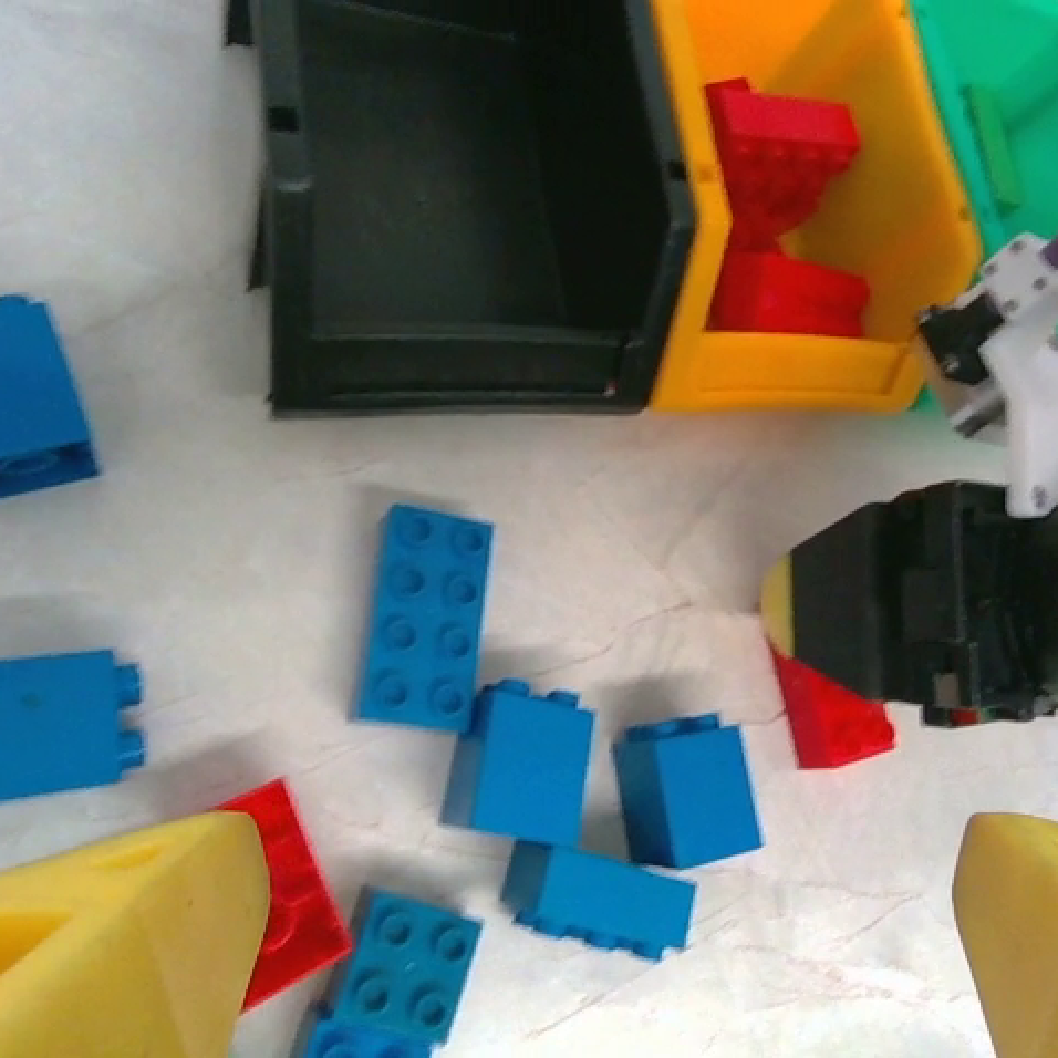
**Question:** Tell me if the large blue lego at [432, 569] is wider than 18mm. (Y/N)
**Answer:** Y

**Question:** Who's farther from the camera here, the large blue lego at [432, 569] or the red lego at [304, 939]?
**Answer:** large blue lego

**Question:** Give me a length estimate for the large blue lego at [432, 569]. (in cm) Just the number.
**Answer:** 6.2

